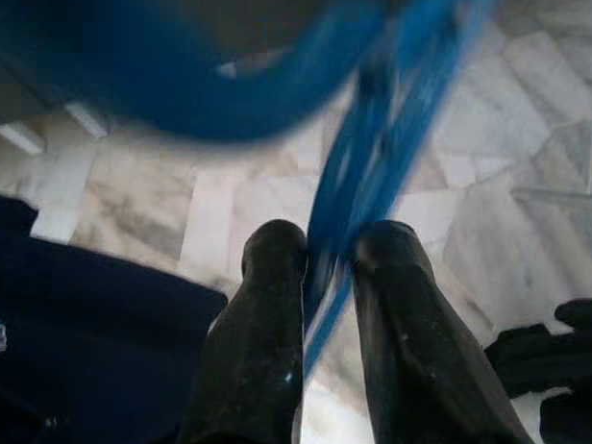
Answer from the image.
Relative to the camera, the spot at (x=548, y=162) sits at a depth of 82.1 centimeters.
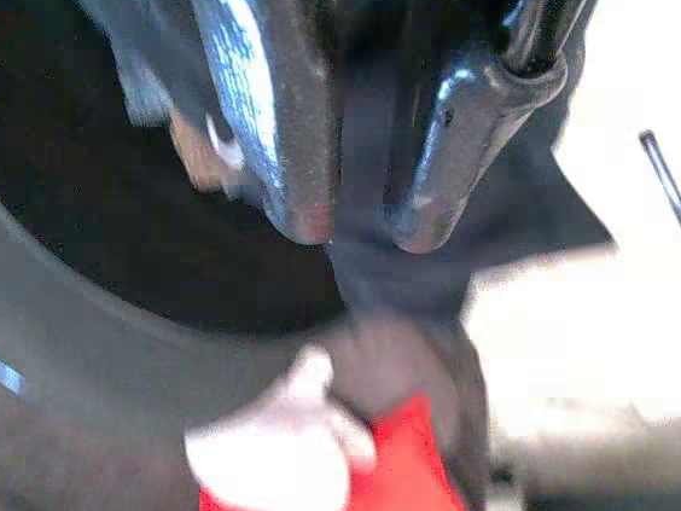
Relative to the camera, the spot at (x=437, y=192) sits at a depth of 7.8 centimeters.
